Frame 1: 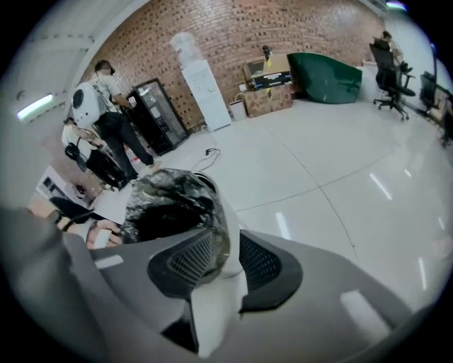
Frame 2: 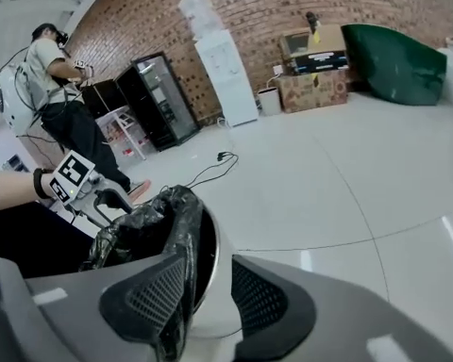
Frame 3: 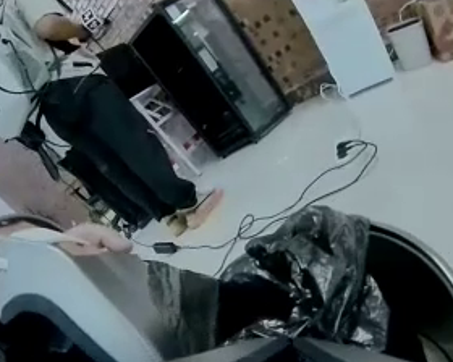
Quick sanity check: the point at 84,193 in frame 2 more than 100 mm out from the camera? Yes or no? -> Yes.
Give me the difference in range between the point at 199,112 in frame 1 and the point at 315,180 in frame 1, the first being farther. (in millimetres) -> 1152 mm.
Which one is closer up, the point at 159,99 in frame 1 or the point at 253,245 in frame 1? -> The point at 253,245 in frame 1.
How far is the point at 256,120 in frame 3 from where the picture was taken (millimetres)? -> 1698 mm.
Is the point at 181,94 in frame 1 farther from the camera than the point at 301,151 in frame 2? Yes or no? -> Yes.
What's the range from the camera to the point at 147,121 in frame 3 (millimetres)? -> 1864 mm.
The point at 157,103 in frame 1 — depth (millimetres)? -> 1192 mm.
